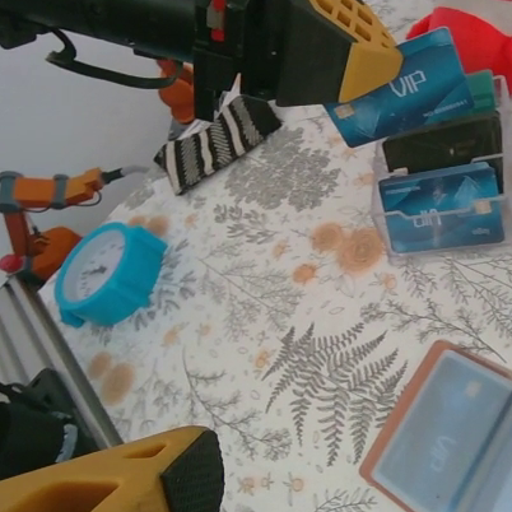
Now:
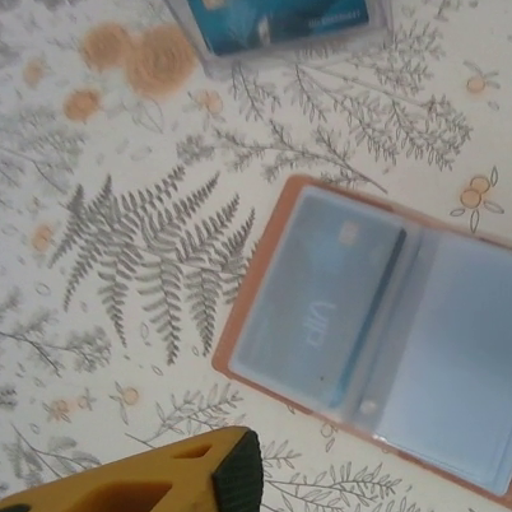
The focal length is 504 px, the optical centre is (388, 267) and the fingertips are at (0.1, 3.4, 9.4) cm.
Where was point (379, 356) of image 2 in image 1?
[484, 488]
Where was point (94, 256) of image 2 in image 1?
[293, 377]
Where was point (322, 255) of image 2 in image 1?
[451, 402]
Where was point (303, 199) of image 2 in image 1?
[443, 358]
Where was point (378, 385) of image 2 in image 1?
[480, 511]
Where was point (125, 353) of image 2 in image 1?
[300, 451]
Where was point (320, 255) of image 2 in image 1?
[450, 401]
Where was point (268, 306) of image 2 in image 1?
[406, 434]
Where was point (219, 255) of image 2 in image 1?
[377, 390]
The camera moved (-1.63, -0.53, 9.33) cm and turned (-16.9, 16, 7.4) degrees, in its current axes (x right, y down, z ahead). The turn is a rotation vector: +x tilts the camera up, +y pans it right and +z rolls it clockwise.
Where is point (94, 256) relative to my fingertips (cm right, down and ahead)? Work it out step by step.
In image 1: (293, 377)
Lens distortion: small
With the camera's turn undone = (293, 377) rotated by (16.9, -16, -7.4) degrees = (146, 251)
Disparity in x = 146 - 94 = 52 px
Pixels from centre = 146 - 388 = -242 px
Depth = (focal length * move right - pixels from centre * move ahead) / disparity = (504 * (-1.63) - (-242) * 9.33) / 52 = (-821.52 - (-2257.86)) / 52 = 1436.34 / 52 = 27.6 cm
Right of the camera = (x - centre x) * depth / focal length = (94 - 388) * 27.6 / 504 = -16.1 cm
Down from the camera = (y - centre y) * depth / focal length = (256 - 267) * 27.6 / 504 = -0.6 cm
From the fingertips = (right, down, depth) - fingertips = (-16.1, -0.6, 27.6) - (0.1, 3.4, 9.4) = (-16.2, -4.0, 18.2) cm
Would the fingertips close on that exact spot? no
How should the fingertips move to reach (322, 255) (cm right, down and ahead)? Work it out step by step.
In image 1: (451, 402)
Lens distortion: small
With the camera's turn undone = (451, 402) rotated by (16.9, -16, -7.4) degrees = (316, 250)
Disparity in x = 316 - 322 = -6 px, too small to triangulate
Estimated depth ~ 23.5 cm
Right of the camera = (x - centre x) * depth / focal length = (322 - 388) * 23.5 / 504 = -3.1 cm
Down from the camera = (y - centre y) * depth / focal length = (255 - 267) * 23.5 / 504 = -0.6 cm
From the fingertips = (right, down, depth) - fingertips = (-3.1, -0.6, 23.5) - (0.1, 3.4, 9.4) = (-3.2, -4.0, 14.1) cm
Would the fingertips close on that exact spot? no
